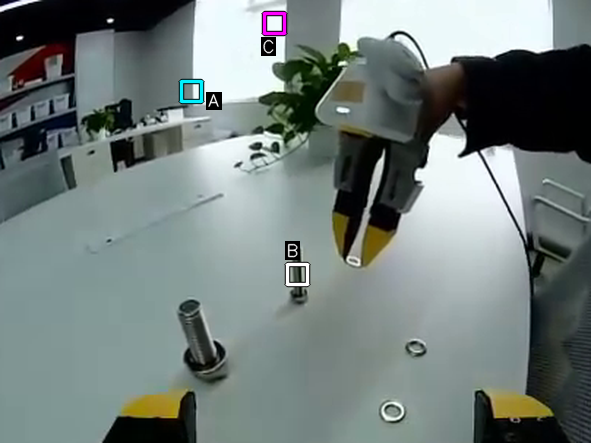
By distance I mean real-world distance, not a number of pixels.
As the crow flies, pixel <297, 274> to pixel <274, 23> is 3500 millimeters.
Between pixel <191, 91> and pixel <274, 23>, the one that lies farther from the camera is pixel <191, 91>.
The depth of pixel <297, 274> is 296 millimeters.
